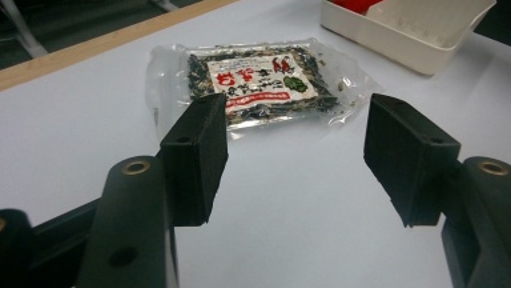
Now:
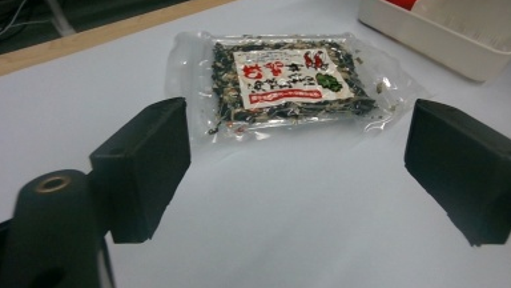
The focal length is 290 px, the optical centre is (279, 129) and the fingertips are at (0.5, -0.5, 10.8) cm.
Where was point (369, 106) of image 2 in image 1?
[331, 102]
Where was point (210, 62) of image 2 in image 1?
[186, 72]
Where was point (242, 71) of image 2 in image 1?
[216, 79]
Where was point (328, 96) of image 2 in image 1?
[295, 97]
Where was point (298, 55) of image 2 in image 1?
[267, 61]
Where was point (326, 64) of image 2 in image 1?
[292, 68]
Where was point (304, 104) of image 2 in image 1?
[273, 105]
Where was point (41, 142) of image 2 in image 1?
[35, 155]
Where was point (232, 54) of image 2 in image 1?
[206, 63]
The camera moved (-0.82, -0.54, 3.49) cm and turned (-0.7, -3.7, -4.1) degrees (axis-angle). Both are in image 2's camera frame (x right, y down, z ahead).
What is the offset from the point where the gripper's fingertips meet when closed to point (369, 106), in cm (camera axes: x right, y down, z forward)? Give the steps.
In image 1: (331, 102)
Lens distortion: small
Corrected for the turn = (331, 102) rotated by (0.7, 3.7, 4.1) degrees = (353, 103)
Shift in x = 353 - 369 = -16 px
Pixels from centre = 353 - 279 = 74 px
Depth = (focal length × move right - pixels from centre × move ahead) / shift = (290 × (-0.82) - 74 × 3.49) / (-16) = (-237.8 - 258.26) / (-16) = -496.06 / (-16) = 31.0 cm
Right of the camera ≈ 9.7 cm
Down from the camera ≈ -2.6 cm
From the fingertips = (right, down, depth) - fingertips = (9.7, -2.6, 31.0) - (0.5, -0.5, 10.8) = (9.2, -2.1, 20.2) cm
Would closing now pinch that exact spot? no
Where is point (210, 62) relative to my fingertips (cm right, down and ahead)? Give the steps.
In image 1: (186, 72)
Lens distortion: small
Corrected for the turn = (186, 72) rotated by (0.7, 3.7, 4.1) degrees = (210, 64)
Shift in y = 64 - 62 = 2 px, too small to triangulate
Depth ≈ 33.4 cm
Right of the camera = (x - centre x) × depth / focal length = (210 - 279) × 33.4 / 290 = -7.9 cm
Down from the camera = (y - centre y) × depth / focal length = (62 - 129) × 33.4 / 290 = -7.7 cm
From the fingertips = (right, down, depth) - fingertips = (-7.9, -7.7, 33.4) - (0.5, -0.5, 10.8) = (-8.4, -7.2, 22.6) cm
Would closing now pinch that exact spot? no
